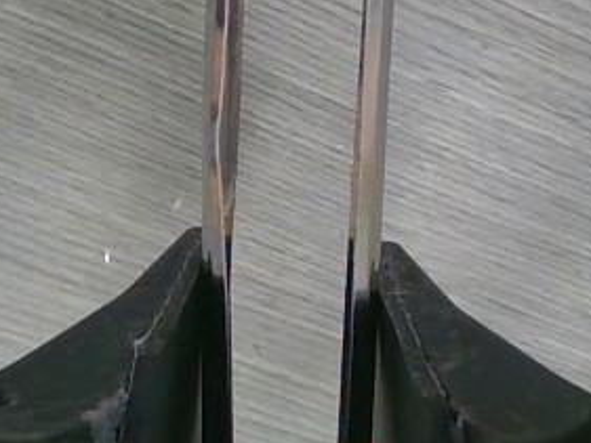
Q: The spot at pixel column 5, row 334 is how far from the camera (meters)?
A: 0.220 meters
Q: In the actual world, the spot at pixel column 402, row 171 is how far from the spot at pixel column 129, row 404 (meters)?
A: 0.144 meters
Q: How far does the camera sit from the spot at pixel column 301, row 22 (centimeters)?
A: 20.3 centimeters
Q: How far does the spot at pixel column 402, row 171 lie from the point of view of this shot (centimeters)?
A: 21.8 centimeters
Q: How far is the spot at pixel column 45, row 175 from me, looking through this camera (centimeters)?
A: 20.9 centimeters
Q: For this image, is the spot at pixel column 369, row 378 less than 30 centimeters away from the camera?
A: yes
